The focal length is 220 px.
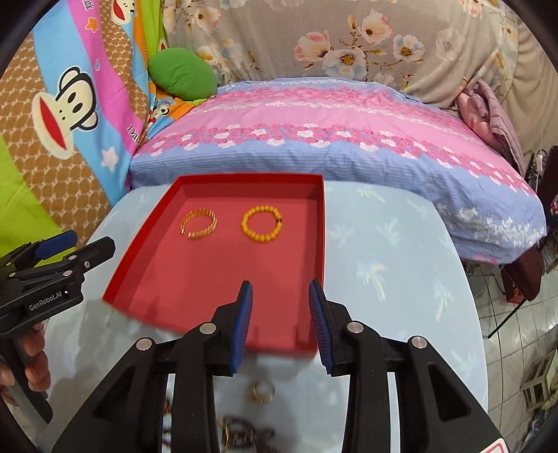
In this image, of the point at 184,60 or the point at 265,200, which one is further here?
the point at 184,60

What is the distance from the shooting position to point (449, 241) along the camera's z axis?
0.861ft

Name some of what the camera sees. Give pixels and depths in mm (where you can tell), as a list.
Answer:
- pale blue table [384,261]: 250 mm
- orange beaded bracelet [244,225]
- small gold ring [263,392]
- gold bangle [213,223]
- red tray [209,279]: 252 mm

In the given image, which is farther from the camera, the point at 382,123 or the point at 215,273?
the point at 382,123

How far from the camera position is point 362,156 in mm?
371

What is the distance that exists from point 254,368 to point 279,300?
0.080 meters

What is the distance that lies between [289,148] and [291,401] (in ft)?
1.305

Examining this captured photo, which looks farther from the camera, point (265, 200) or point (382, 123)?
point (382, 123)

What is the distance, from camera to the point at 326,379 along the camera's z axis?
0.168m

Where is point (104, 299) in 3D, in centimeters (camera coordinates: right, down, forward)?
(-20.5, 7.6, 18.1)

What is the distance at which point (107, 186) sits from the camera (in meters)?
0.371

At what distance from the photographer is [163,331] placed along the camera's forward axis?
8.13 inches

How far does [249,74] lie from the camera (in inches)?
35.23

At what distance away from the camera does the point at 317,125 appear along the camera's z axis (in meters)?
0.477

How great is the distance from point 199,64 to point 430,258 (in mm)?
1060

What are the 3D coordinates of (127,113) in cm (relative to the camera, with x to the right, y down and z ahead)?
(-42.9, -34.2, 42.2)

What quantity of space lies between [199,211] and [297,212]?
0.510ft

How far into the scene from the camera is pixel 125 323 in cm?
21.0
